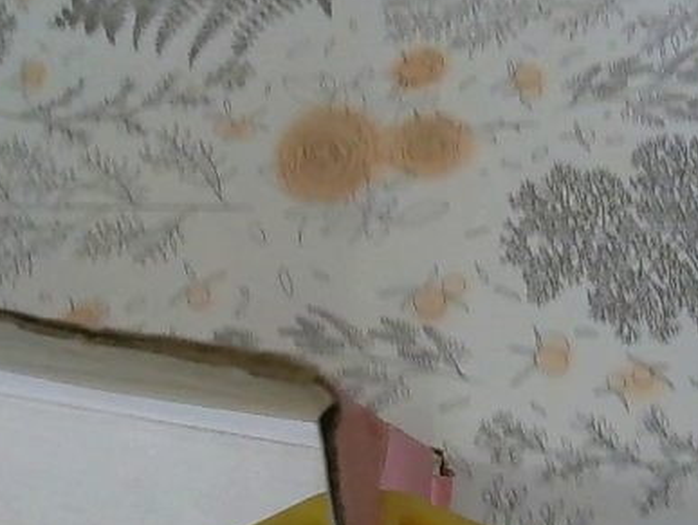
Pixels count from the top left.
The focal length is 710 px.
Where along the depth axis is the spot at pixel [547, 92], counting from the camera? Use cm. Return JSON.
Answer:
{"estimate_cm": 28.9}
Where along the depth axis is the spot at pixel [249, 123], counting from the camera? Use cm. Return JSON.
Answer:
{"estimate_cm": 30.4}
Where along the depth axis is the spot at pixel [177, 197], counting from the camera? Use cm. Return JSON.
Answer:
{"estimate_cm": 29.5}
